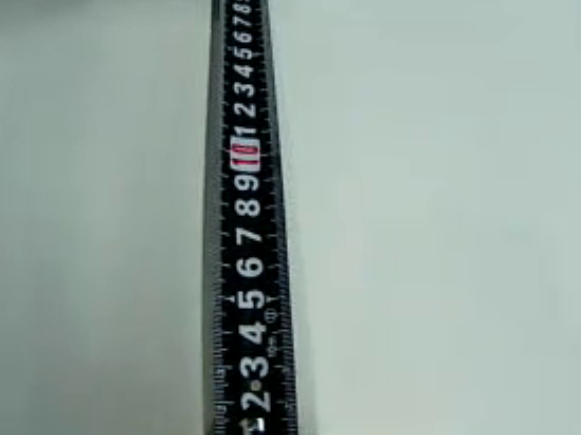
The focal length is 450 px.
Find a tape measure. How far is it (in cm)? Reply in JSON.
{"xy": [254, 412], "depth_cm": 11.5}
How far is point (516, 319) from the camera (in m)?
0.14
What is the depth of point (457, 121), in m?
0.17
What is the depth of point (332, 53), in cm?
18.3
